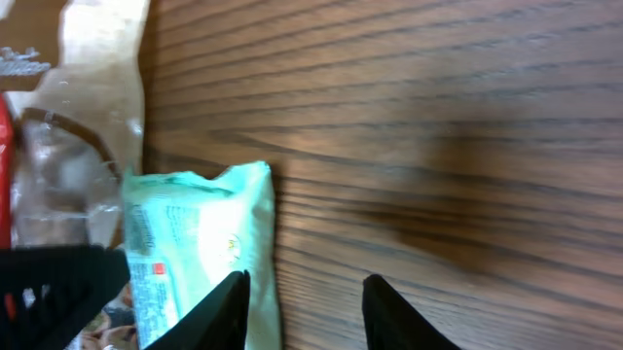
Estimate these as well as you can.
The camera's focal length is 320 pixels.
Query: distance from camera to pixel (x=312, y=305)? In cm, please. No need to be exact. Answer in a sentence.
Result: The distance from the camera to pixel (x=312, y=305) is 13 cm.
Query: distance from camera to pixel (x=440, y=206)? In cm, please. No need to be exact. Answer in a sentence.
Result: The distance from the camera to pixel (x=440, y=206) is 11 cm.
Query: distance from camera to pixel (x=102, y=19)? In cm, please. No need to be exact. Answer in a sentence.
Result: The distance from the camera to pixel (x=102, y=19) is 14 cm.
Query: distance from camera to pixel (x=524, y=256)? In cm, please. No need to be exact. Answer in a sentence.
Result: The distance from the camera to pixel (x=524, y=256) is 10 cm.
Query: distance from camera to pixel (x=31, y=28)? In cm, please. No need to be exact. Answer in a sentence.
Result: The distance from the camera to pixel (x=31, y=28) is 16 cm.
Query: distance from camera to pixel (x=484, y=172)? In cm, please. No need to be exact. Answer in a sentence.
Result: The distance from the camera to pixel (x=484, y=172) is 10 cm.
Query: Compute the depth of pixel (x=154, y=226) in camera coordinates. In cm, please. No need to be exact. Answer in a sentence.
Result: From the viewpoint of this photo, pixel (x=154, y=226) is 13 cm away.
